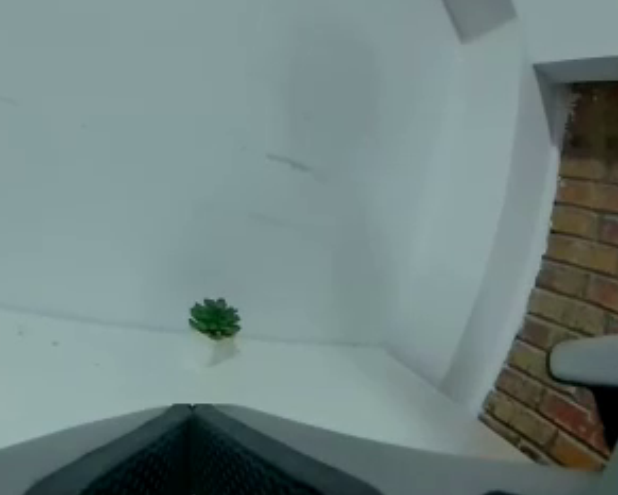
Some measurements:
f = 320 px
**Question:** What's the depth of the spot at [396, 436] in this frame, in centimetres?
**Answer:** about 40.2 centimetres

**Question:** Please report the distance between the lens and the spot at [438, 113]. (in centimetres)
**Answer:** about 66.7 centimetres

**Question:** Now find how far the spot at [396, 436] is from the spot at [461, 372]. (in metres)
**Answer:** about 0.302 metres

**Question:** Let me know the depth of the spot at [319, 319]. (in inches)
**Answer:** about 23.5 inches

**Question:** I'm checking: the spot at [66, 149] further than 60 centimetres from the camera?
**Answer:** no

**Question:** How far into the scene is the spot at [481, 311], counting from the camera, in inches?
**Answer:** about 24.2 inches

